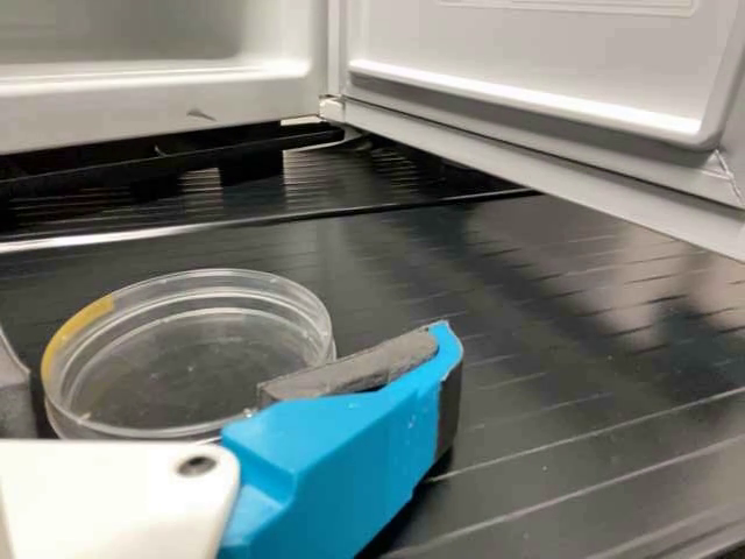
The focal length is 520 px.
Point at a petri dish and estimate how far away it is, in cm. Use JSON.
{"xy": [187, 351], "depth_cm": 20.4}
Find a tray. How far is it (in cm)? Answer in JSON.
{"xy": [559, 351], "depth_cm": 21.4}
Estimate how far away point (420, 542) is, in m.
0.14
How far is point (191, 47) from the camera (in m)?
0.55
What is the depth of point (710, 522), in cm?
14.4
